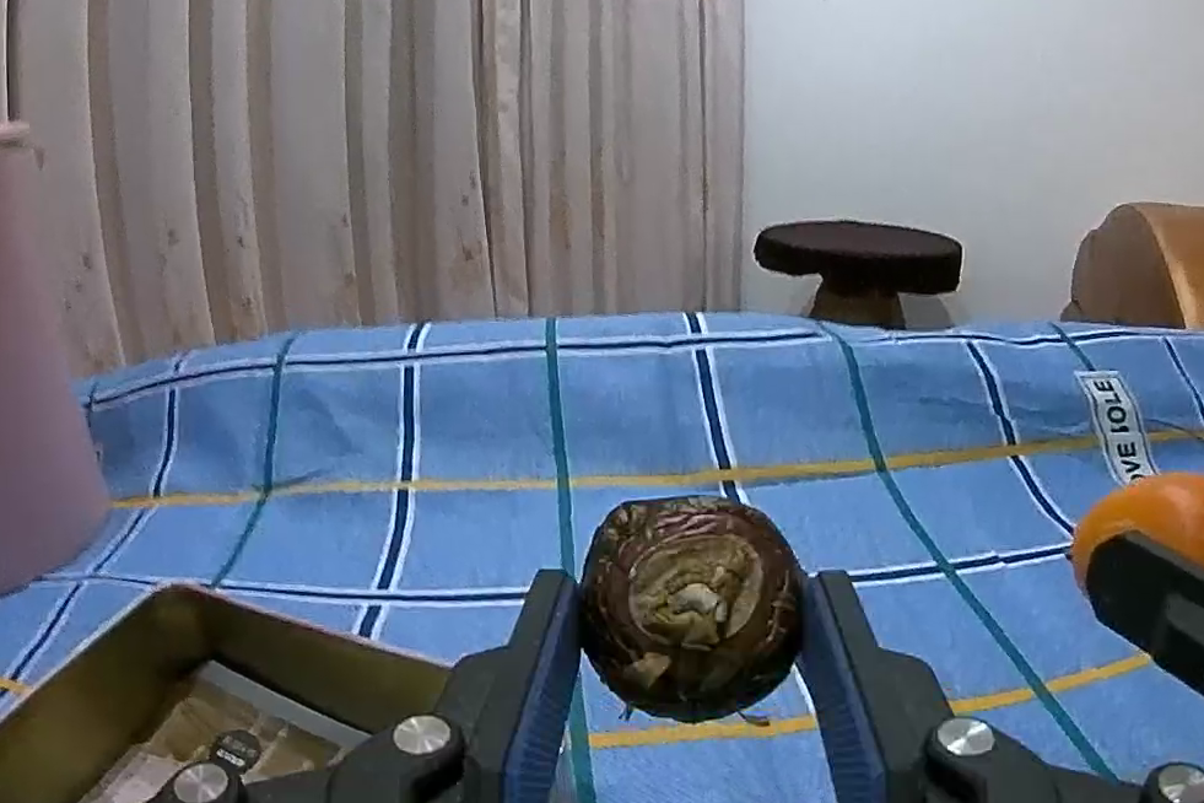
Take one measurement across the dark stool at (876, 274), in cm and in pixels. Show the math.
Real span ≈ 58.2 cm
Endpoints: (757, 261), (957, 284)
Span in pixels = √((957 - 757)² + (284 - 261)²) = 201 px
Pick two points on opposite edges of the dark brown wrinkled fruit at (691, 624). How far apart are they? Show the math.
Real span ≈ 3.7 cm
Endpoints: (691, 497), (691, 720)
Span in pixels = 720 - 497 = 223 px
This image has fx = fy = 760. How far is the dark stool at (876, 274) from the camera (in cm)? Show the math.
Depth = focal length · real span / span in pixels = 760 · 58.2 / 201 = 220.1 cm
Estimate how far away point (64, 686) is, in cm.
15.0
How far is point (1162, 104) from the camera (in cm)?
195.8
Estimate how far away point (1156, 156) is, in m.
2.025
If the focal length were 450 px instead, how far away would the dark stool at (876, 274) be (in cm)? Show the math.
Depth = focal length · real span / span in pixels = 450 · 58.2 / 201 = 130.3 cm
